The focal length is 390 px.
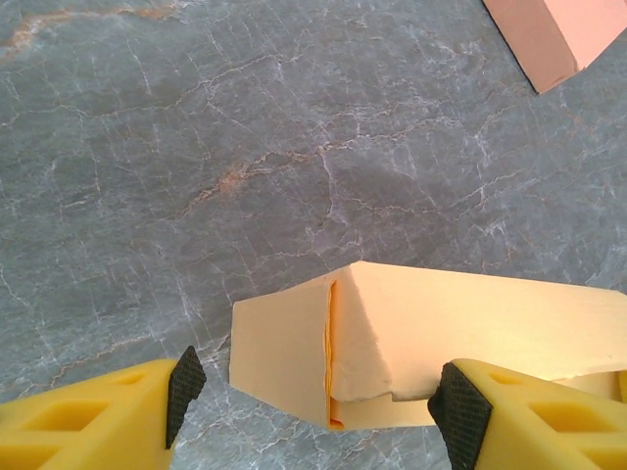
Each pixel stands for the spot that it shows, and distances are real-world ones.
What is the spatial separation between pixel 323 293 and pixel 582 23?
374 millimetres

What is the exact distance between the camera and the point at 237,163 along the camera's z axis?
211 mm

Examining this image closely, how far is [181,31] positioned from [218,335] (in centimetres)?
16.5

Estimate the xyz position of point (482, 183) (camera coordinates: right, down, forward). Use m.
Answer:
(0.136, -0.041, 0.299)

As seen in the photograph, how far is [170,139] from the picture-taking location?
0.648 feet

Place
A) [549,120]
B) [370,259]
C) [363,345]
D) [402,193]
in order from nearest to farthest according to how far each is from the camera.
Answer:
[363,345]
[370,259]
[402,193]
[549,120]

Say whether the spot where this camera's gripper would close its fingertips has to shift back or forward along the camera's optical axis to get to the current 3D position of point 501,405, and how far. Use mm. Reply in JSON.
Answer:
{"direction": "back", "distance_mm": 26}

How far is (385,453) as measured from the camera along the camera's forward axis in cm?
21.9

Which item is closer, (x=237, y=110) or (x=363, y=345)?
(x=363, y=345)

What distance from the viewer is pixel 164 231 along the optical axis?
18.8 cm

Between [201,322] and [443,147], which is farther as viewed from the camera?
[443,147]

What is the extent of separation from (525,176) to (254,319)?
0.275m

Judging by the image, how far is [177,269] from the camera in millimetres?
187

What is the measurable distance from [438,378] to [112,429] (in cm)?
7.4

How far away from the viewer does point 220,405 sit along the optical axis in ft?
0.606

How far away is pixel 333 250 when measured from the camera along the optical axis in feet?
0.749

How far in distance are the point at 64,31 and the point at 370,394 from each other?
0.211 m

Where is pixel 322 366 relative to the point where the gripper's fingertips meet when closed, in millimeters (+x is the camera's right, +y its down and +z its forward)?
(3, 4, 20)

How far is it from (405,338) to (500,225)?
234 millimetres

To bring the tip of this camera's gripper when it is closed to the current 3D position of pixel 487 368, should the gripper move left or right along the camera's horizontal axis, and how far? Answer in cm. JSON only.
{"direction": "right", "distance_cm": 3.8}

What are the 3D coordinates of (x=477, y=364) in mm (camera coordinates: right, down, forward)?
(37, 28, 85)

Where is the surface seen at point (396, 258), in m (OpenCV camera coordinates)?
(0.056, 0.014, 0.248)

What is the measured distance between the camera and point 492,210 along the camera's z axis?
0.298 m

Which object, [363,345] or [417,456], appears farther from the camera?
[417,456]

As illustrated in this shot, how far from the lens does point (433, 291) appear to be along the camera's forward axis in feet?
0.414

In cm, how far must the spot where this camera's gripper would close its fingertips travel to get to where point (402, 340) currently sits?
2.6

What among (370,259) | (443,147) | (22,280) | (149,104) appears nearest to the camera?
(22,280)
